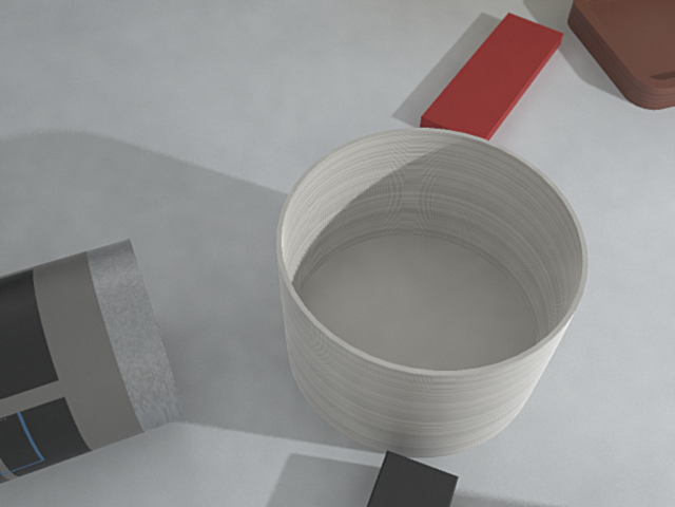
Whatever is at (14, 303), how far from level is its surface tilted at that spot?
~6°
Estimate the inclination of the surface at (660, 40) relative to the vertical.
~90°
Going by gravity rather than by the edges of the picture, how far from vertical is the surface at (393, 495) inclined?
~90°
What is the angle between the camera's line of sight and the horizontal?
~53°
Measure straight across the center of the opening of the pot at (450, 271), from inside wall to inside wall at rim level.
~4 inches
